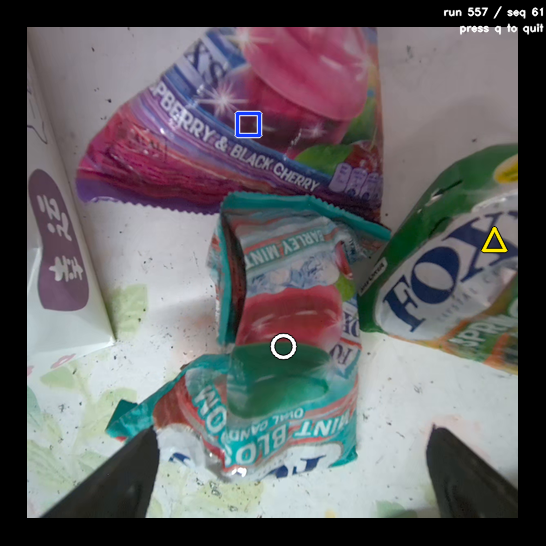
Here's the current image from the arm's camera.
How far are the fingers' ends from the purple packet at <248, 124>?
Roughly 4.0 in

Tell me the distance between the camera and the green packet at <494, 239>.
Roughly 3.4 in

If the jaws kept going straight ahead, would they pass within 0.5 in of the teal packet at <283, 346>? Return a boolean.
False

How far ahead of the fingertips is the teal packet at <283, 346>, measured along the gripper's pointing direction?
Roughly 0.7 in

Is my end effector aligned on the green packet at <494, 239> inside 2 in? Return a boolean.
False

